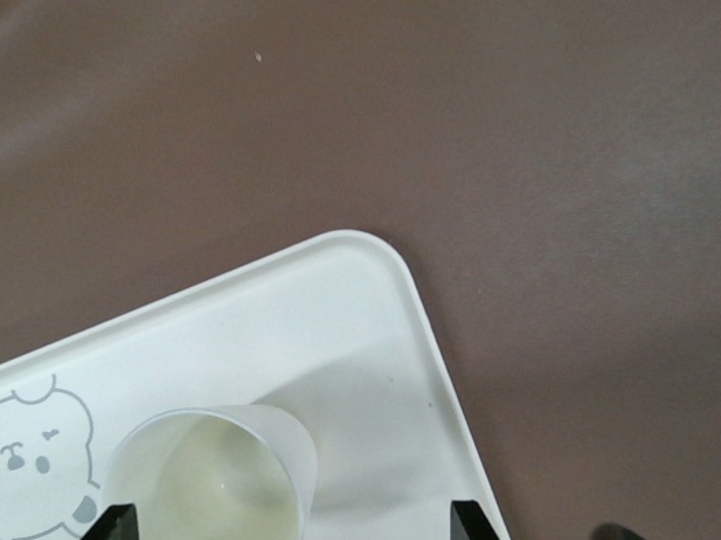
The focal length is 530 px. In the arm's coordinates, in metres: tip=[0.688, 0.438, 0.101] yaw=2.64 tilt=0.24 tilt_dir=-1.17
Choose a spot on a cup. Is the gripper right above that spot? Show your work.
Cup: at (220, 479)
Where the gripper would land: (342, 446)
Gap right in the picture ≈ -0.059 m
Gap up in the picture ≈ -0.017 m
Picture right, in the arm's axes = (cos(yaw), sin(yaw)) = (cos(2.64), sin(2.64)) = (-0.877, 0.481)
Picture up, in the arm's axes = (-sin(yaw), cos(yaw)) = (-0.481, -0.877)
Move = gap right × picture right + gap up × picture up = -0.059 × (-0.877, 0.481) + (-0.017) × (-0.481, -0.877) = (0.060, -0.013) m
Goal = tip + move = (0.688, 0.438) + (0.060, -0.013) = (0.748, 0.425) m
Distance to move = √(0.060² + (-0.013)²) = 0.061 m
Lined up (within 0.02 m)? 0.061 ≥ 0.02, so no
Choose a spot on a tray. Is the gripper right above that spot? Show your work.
Tray: at (315, 330)
Where the gripper would land: (342, 446)
Gap right in the picture ≈ -0.013 m
Gap up in the picture ≈ 0.057 m
Picture right, in the arm's axes = (cos(yaw), sin(yaw)) = (cos(2.64), sin(2.64)) = (-0.877, 0.481)
Picture up, in the arm's axes = (-sin(yaw), cos(yaw)) = (-0.481, -0.877)
Move = gap right × picture right + gap up × picture up = -0.013 × (-0.877, 0.481) + 0.057 × (-0.481, -0.877) = (-0.016, -0.056) m
Goal = tip + move = (0.688, 0.438) + (-0.016, -0.056) = (0.672, 0.382) m
Distance to move = √((-0.016)² + (-0.056)²) = 0.058 m
Lined up (within 0.02 m)? 0.058 ≥ 0.02, so no
